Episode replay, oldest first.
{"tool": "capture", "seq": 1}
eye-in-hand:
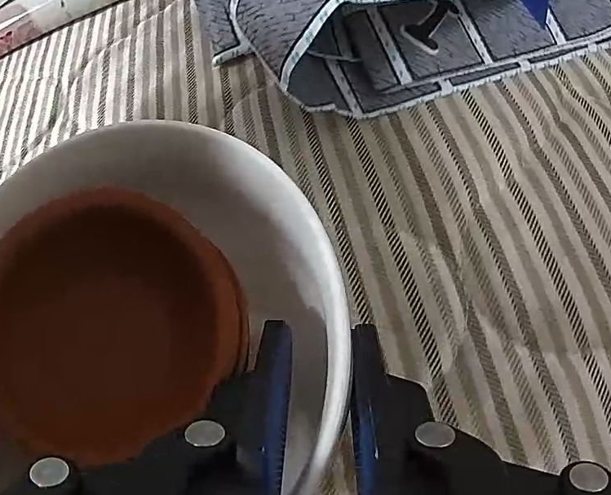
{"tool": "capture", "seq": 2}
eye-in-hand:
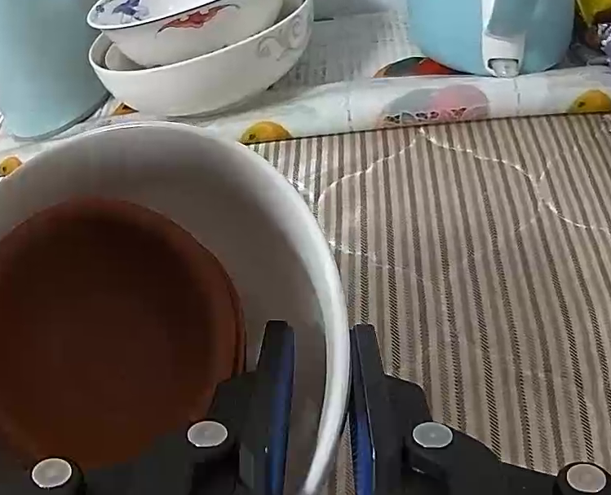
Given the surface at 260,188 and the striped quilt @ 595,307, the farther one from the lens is the striped quilt @ 595,307.
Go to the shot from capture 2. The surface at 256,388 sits 9.3 centimetres from the camera.
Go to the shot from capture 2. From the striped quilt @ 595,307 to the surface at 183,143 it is 23.6 centimetres.
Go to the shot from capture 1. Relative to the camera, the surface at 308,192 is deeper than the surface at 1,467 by 7.5 centimetres.
